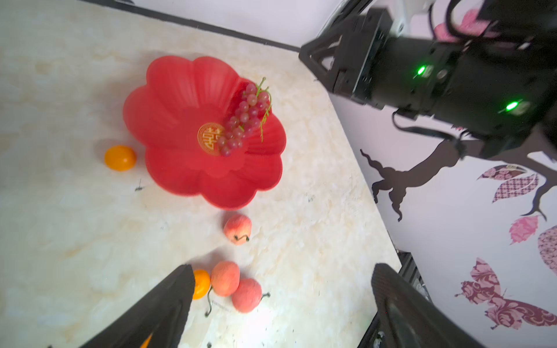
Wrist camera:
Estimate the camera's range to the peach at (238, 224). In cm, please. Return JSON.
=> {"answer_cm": 29.7}
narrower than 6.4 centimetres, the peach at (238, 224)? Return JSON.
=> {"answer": true}
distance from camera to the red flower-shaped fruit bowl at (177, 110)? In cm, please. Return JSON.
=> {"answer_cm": 32.4}
